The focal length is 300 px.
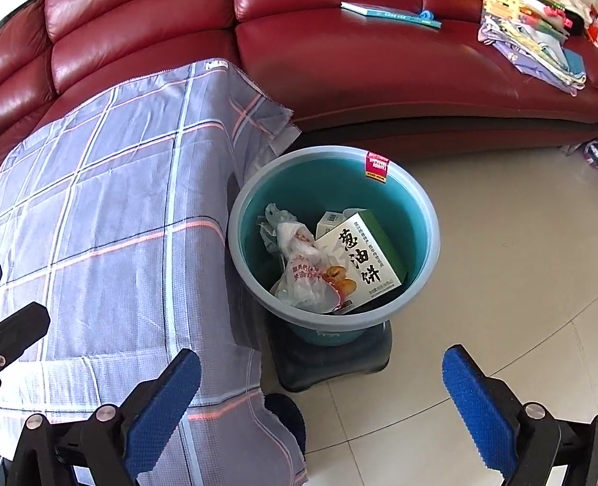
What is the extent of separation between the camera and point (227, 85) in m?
0.41

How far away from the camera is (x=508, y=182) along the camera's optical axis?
2.918ft

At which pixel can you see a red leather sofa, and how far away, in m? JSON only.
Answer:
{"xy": [374, 63], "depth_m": 0.557}

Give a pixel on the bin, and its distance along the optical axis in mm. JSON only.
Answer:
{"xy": [249, 198], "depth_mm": 345}

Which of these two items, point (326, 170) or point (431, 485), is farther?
point (431, 485)

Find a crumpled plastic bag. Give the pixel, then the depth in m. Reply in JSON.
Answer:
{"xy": [302, 270], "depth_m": 0.306}

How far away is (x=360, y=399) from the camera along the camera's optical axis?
0.59m

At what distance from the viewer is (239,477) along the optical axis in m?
0.17

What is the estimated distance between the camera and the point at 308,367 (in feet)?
1.84

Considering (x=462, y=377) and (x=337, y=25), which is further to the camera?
(x=337, y=25)

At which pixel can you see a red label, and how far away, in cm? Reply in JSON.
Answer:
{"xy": [377, 167], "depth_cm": 36.5}

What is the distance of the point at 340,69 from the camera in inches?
21.50

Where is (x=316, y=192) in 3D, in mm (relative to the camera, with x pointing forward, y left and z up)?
(430, -24, 74)

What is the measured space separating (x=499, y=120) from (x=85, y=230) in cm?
98.3

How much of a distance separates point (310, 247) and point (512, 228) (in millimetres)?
833

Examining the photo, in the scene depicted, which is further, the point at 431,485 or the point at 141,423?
the point at 431,485

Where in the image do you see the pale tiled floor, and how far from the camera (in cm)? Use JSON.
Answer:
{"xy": [543, 256], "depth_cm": 73.5}

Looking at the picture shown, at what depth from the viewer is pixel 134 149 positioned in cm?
33.1

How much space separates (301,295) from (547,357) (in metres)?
0.80

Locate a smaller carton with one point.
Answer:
(331, 220)

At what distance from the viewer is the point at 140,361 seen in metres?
0.20

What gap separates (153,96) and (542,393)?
112.1 cm

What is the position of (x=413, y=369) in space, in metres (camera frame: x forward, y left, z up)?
(0.614, -0.267, -0.296)
